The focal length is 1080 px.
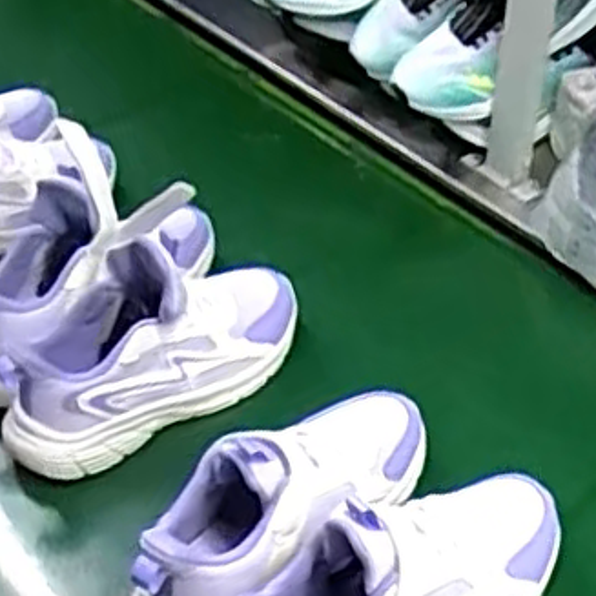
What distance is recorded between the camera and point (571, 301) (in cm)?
97.1

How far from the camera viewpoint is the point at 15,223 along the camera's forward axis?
38.40 inches

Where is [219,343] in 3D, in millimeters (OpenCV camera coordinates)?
(-60, 35, 832)

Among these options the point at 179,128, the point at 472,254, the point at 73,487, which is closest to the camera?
the point at 73,487

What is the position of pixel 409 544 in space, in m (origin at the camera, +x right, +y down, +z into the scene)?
(0.067, 0.149, 0.646)

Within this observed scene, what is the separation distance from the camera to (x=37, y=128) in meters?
1.101

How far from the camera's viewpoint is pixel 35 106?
3.592ft

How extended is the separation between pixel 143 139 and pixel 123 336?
0.446m

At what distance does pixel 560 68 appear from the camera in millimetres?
1033

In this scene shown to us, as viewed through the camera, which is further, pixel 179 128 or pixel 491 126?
pixel 179 128

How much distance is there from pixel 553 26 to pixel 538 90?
0.202ft

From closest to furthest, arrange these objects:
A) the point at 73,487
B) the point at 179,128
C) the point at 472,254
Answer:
the point at 73,487 → the point at 472,254 → the point at 179,128

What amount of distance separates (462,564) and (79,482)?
0.303 meters

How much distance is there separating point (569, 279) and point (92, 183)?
43.2cm

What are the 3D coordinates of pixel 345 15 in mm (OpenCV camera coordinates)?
(48, -284, 1101)

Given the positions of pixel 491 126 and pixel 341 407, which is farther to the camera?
pixel 491 126

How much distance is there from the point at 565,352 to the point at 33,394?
1.497ft

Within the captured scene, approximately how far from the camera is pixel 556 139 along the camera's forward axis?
1.039 metres

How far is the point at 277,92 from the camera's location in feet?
3.972

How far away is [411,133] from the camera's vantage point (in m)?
1.129

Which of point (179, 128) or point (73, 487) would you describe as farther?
point (179, 128)

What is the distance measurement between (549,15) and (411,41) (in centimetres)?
14.1

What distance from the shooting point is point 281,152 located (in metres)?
1.212
